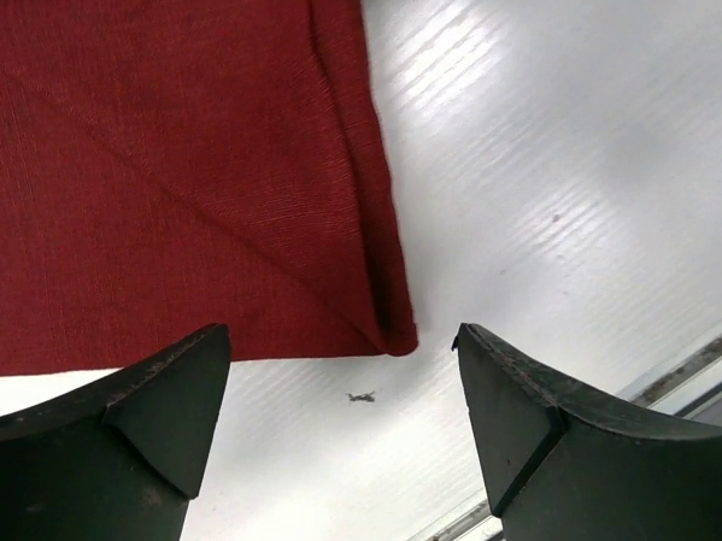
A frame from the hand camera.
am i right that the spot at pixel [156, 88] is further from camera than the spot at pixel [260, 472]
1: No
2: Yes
1

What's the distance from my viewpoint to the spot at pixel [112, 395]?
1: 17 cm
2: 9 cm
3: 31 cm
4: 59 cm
2

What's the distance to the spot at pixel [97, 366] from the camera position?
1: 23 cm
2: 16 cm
1

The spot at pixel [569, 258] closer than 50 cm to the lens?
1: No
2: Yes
2

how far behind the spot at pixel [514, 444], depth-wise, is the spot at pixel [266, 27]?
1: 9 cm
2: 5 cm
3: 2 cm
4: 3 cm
1

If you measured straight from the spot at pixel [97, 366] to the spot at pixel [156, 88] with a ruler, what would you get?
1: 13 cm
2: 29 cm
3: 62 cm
1

